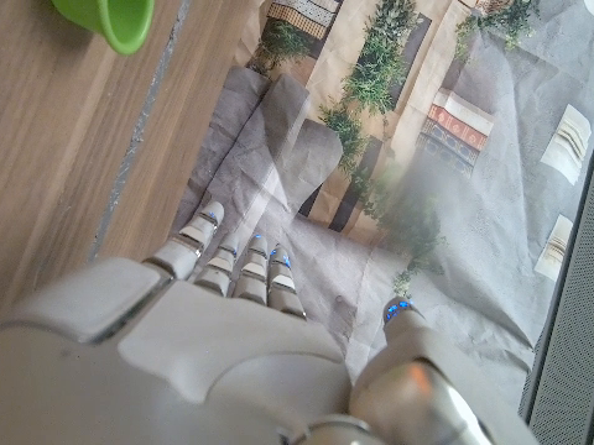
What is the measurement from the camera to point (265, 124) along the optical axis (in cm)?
55.7

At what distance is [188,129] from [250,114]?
0.17 m

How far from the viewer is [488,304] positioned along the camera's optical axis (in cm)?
62.3

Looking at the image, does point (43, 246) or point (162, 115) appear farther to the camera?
point (162, 115)

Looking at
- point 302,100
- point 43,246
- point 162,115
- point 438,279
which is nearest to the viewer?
point 43,246

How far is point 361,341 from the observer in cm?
55.1

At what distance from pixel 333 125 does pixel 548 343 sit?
1198 mm

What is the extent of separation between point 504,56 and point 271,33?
50.5cm

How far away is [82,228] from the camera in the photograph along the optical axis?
0.706 ft

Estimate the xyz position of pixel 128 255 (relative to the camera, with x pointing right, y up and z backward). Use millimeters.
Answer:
(-214, -38, -331)

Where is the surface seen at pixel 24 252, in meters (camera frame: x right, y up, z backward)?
(-0.175, -0.018, -0.162)

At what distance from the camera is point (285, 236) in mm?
545

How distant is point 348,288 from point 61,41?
529 millimetres

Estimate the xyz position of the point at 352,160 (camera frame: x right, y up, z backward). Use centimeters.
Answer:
(10.4, 11.2, -55.7)

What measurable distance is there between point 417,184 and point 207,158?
0.42 meters

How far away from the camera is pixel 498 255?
63.6cm

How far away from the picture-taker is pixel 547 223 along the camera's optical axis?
0.66 meters

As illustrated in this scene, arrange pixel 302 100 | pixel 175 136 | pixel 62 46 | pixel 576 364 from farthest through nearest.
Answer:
pixel 576 364
pixel 302 100
pixel 175 136
pixel 62 46

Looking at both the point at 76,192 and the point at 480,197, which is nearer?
the point at 76,192

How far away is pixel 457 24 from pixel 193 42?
1.927 feet

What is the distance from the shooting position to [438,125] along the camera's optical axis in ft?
2.01

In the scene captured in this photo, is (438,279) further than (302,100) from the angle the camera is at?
Yes

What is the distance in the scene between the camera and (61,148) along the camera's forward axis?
16.6 cm
